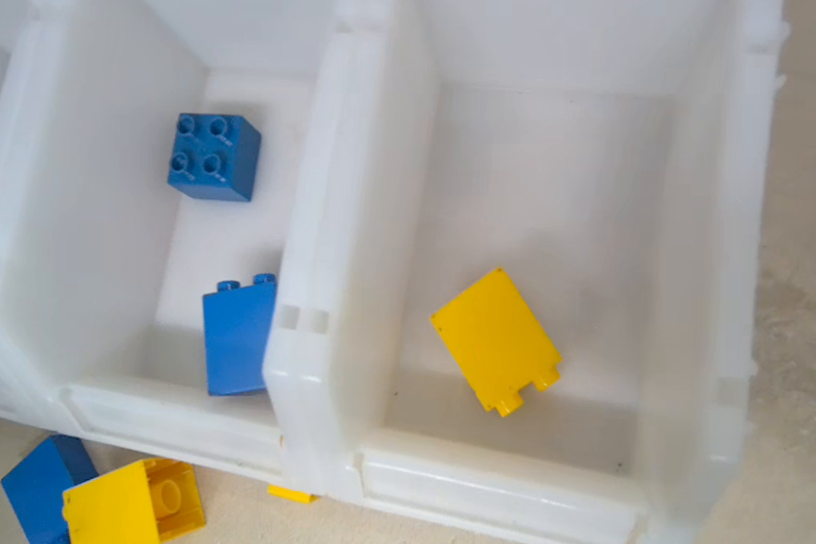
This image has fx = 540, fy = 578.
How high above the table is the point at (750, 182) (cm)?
Its height is 7.8 centimetres.

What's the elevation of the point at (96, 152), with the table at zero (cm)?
Its height is 5.6 centimetres.

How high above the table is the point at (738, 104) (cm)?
It's 7.9 centimetres up.

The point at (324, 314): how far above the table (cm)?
It's 8.0 centimetres up.

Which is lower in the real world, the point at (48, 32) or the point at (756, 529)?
The point at (756, 529) is lower.

